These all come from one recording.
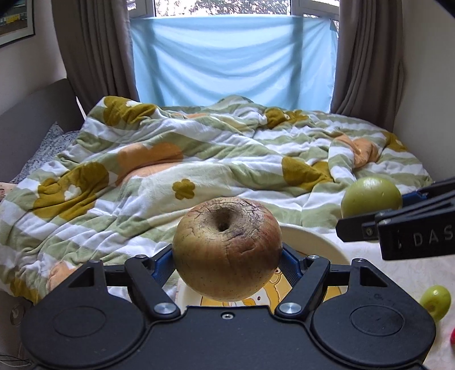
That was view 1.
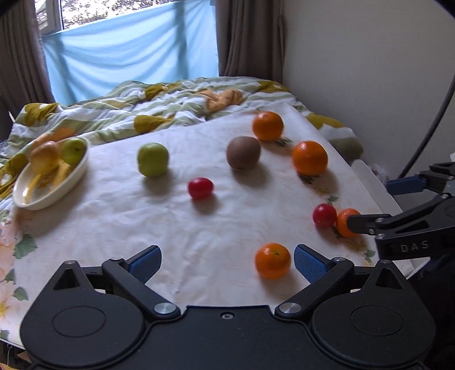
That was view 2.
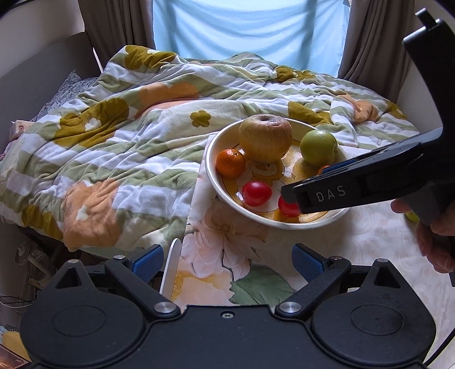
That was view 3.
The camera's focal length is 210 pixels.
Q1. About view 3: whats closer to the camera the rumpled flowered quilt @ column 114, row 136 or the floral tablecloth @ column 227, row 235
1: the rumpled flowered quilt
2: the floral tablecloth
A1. 2

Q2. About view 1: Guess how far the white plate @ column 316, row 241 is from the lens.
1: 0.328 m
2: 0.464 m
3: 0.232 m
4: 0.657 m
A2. 3

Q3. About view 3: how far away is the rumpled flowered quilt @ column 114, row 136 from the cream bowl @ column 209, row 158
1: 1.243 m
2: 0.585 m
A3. 2

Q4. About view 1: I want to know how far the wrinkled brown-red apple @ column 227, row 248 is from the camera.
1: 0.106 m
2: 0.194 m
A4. 1

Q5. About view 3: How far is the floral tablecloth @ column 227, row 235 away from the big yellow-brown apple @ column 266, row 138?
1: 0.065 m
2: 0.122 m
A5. 2

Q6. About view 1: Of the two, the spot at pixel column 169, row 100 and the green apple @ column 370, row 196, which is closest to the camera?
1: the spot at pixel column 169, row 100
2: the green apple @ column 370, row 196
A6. 2

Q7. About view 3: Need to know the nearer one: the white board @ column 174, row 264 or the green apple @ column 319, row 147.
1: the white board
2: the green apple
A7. 1

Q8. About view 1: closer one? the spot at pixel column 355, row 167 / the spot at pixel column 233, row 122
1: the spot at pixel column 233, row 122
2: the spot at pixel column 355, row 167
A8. 2

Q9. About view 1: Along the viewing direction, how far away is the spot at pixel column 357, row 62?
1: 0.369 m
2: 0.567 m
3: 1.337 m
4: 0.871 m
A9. 4

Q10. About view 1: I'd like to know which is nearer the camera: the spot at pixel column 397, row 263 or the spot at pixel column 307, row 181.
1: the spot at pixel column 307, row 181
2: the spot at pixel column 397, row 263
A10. 2

